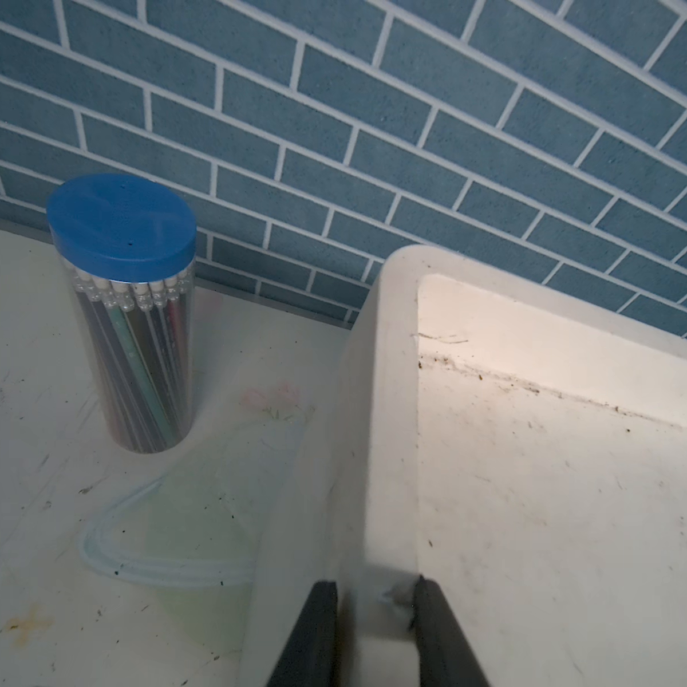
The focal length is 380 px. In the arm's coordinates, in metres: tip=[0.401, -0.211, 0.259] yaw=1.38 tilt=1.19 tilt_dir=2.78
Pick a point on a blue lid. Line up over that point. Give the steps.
Blue lid: at (120, 222)
Spot straight below the gripper: (374, 586)
Error right in the image ~ -0.119 m
Error up in the image ~ 0.159 m
Image right, in the arm's axes = (cos(yaw), sin(yaw)) = (cos(1.38), sin(1.38)) = (0.190, 0.982)
Image up, in the arm's axes = (-sin(yaw), cos(yaw)) = (-0.982, 0.190)
Move = error right * image right + error up * image up = -0.119 * (0.190, 0.982) + 0.159 * (-0.982, 0.190) = (-0.179, -0.087) m
New position = tip + move = (0.401, -0.211) + (-0.179, -0.087) = (0.222, -0.298) m
Length of the move = sqrt((-0.179)**2 + (-0.087)**2) = 0.199 m
Lined up before the move (within 0.02 m)? 0.199 >= 0.02, so no
